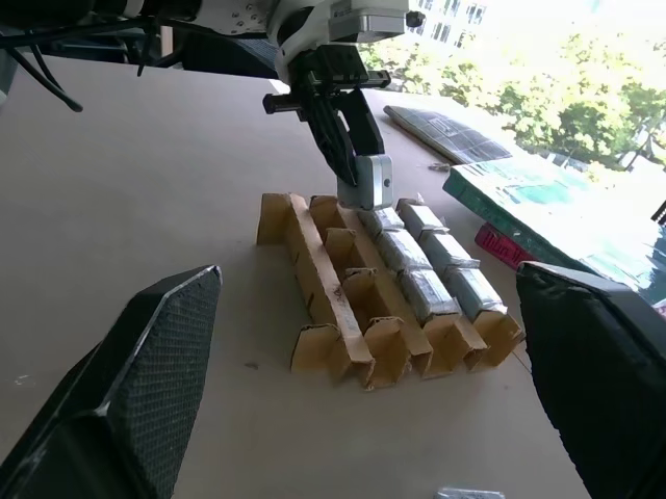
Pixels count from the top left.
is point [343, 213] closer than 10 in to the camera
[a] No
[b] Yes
[a] No

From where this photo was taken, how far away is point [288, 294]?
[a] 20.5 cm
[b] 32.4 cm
[b] 32.4 cm

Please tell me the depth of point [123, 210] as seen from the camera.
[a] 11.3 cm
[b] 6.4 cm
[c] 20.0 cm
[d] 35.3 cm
[d] 35.3 cm

